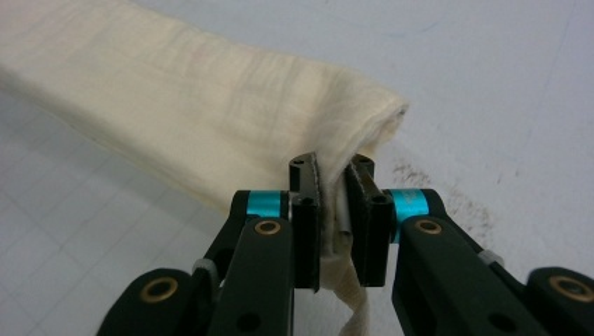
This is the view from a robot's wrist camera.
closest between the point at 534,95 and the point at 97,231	The point at 97,231
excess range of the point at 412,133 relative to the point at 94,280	3.2 centimeters
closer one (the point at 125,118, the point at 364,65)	The point at 125,118
